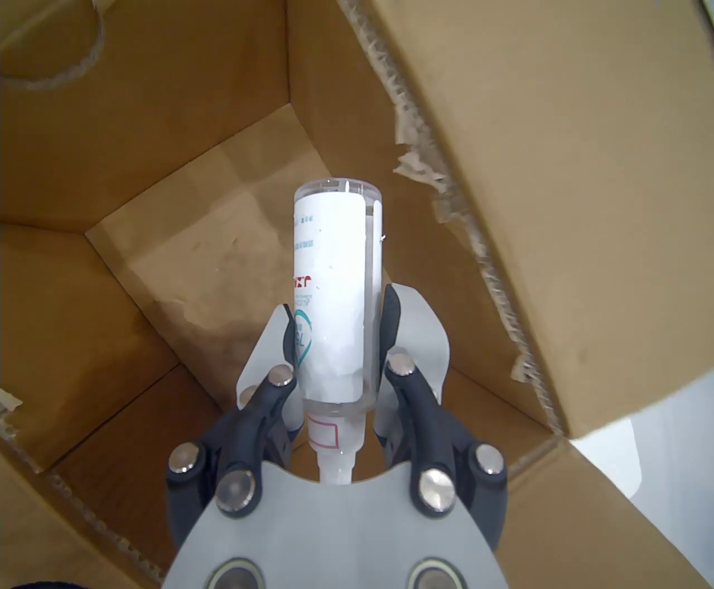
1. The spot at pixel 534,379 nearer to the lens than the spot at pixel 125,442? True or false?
True
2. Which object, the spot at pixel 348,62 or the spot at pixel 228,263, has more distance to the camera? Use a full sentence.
Of the spot at pixel 348,62 and the spot at pixel 228,263, the one sitting further away is the spot at pixel 228,263.
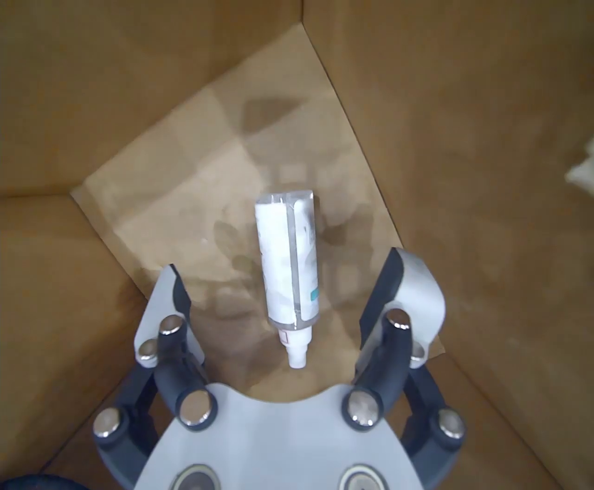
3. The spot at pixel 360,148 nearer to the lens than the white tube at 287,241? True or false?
False
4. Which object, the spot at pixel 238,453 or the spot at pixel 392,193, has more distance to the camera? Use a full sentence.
Of the spot at pixel 238,453 and the spot at pixel 392,193, the one sitting further away is the spot at pixel 392,193.
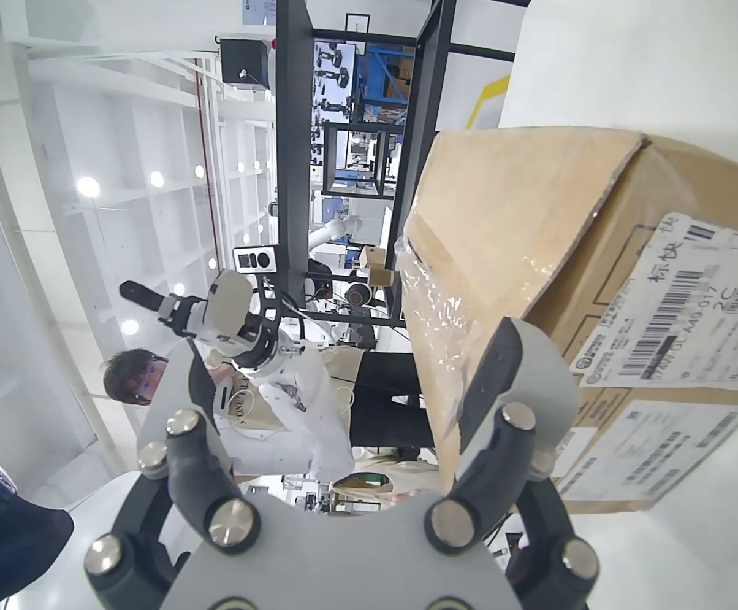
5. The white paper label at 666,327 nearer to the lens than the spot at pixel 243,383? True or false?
True
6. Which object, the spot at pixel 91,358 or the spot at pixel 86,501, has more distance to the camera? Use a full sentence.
Of the spot at pixel 91,358 and the spot at pixel 86,501, the one sitting further away is the spot at pixel 91,358.
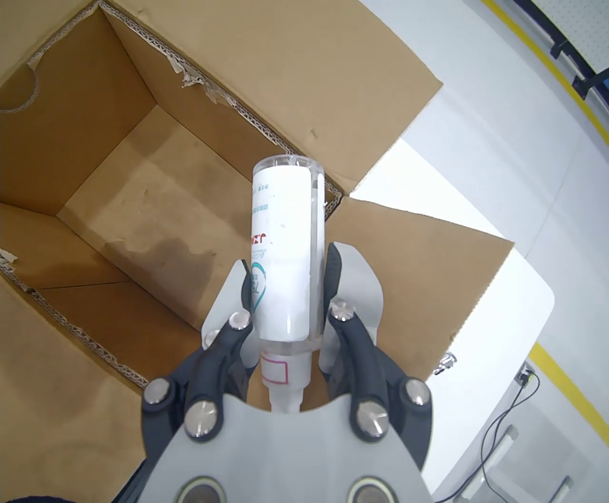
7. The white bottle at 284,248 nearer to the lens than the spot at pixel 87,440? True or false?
True
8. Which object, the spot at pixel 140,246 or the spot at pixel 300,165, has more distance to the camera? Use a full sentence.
Of the spot at pixel 140,246 and the spot at pixel 300,165, the one sitting further away is the spot at pixel 140,246.
